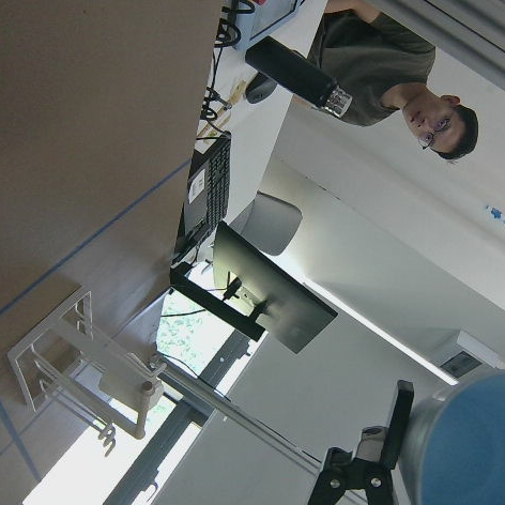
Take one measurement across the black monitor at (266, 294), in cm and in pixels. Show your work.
True span ≈ 31.5 cm
Edges: (213, 252), (317, 334)
Span in pixels = sqrt((317 - 213)^2 + (334 - 252)^2) = 132 px
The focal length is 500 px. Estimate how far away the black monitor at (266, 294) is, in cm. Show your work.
Depth = focal length * true span / span in pixels = 500 * 31.5 / 132 = 119.3 cm
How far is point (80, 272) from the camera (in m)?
0.684
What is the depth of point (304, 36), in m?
1.256
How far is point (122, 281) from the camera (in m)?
0.849
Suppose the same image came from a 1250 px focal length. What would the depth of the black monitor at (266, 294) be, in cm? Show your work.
Depth = focal length * true span / span in pixels = 1250 * 31.5 / 132 = 298.3 cm
